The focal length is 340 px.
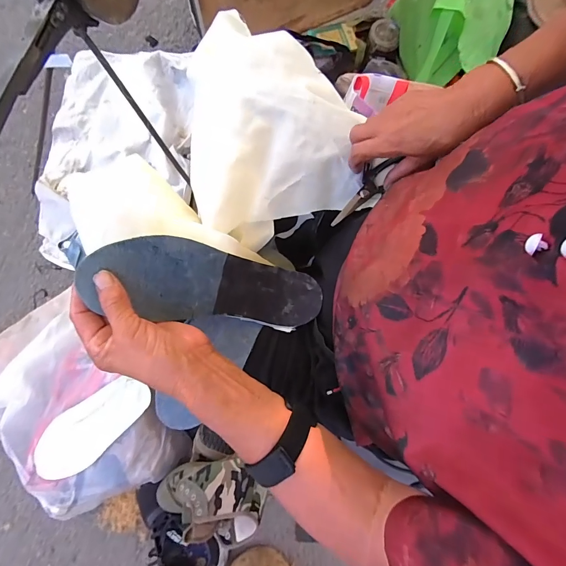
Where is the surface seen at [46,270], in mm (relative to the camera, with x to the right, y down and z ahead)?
(-646, -34, 937)

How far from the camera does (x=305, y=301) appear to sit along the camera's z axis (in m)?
0.413

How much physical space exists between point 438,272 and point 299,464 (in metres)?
0.186

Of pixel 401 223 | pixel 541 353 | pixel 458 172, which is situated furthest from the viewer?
pixel 401 223

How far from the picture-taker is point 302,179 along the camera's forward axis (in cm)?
44.1

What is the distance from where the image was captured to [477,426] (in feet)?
0.629

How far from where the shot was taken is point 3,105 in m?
0.492

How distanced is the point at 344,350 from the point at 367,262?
91 mm

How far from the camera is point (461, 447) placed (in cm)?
20.2

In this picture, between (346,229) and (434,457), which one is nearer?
(434,457)

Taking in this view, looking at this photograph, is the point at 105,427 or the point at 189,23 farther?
the point at 189,23

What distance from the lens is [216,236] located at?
38.0 cm

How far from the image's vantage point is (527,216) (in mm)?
191

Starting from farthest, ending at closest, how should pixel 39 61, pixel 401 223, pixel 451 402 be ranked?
pixel 39 61, pixel 401 223, pixel 451 402

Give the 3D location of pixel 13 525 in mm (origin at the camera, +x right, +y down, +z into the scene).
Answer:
(-646, 581, 822)

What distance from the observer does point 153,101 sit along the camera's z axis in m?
0.956

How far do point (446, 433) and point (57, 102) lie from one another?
4.307 feet

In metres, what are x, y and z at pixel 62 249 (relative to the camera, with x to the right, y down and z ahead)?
(-0.599, -0.091, 0.933)

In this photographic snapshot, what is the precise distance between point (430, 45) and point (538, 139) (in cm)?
73.9

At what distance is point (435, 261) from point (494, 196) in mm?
54

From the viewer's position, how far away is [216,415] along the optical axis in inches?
10.81

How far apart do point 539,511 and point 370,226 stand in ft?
0.842

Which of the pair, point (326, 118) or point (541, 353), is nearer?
point (541, 353)
